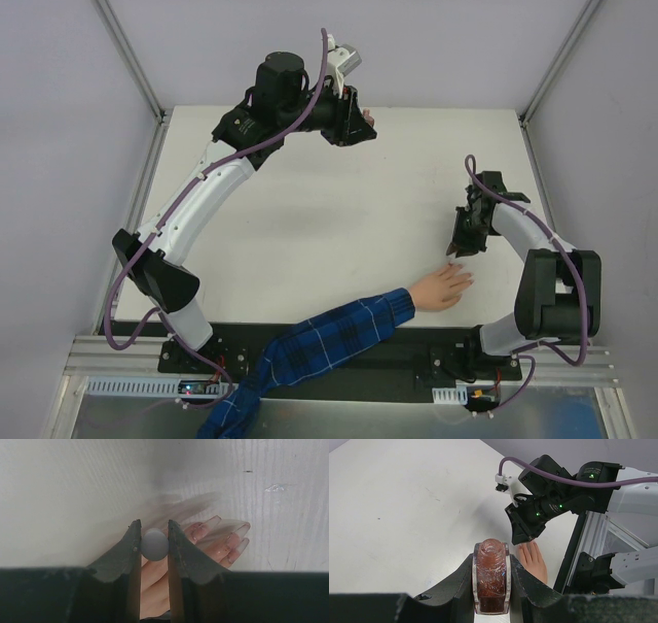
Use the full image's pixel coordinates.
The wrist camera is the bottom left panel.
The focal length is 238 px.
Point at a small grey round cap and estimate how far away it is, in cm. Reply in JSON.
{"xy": [154, 544], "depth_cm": 12.4}
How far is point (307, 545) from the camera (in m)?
0.181
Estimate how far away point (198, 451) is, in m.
0.147
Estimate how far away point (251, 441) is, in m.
0.138
